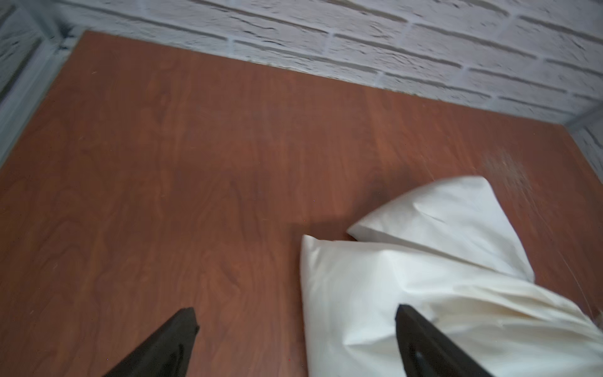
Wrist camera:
1. Along the line the hand is pointing, how far ahead of the fingertips does the soft cream cloth soil bag seen at (451, 266) lie?
(a) 4.2 inches
(b) 7.6 inches
(c) 1.3 inches
(d) 2.4 inches
(a)
2. Give the lateral move that would center the gripper on the soft cream cloth soil bag seen at (451, 266).
(a) 6.5 inches right
(b) 6.5 inches left
(a)
